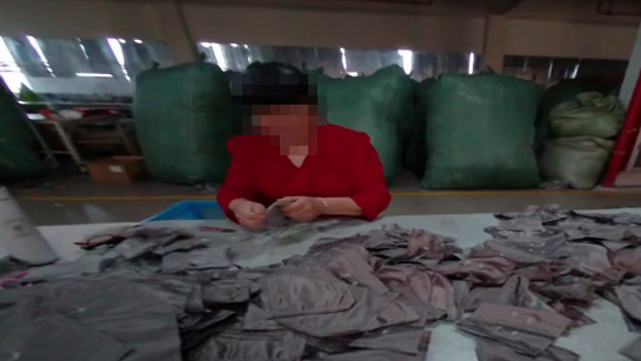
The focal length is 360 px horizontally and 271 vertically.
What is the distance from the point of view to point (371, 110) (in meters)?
4.254

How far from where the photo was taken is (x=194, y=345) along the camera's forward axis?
18.17 inches

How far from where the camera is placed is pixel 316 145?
119.9 centimetres

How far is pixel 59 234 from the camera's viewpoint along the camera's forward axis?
4.307 feet

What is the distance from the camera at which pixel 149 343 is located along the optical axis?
0.425 meters

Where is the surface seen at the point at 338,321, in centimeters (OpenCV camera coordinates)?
(1.5, 27.4, 51.8)

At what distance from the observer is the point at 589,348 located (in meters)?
0.386

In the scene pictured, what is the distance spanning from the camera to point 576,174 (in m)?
4.264

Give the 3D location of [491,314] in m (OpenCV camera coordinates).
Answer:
(0.265, 0.279, 0.501)

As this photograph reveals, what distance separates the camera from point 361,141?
123.3 centimetres

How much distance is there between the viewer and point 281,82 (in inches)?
45.35

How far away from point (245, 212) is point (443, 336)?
2.002 feet

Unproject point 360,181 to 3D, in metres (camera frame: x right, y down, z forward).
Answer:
(0.117, -0.002, 1.152)

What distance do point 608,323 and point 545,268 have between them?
164mm
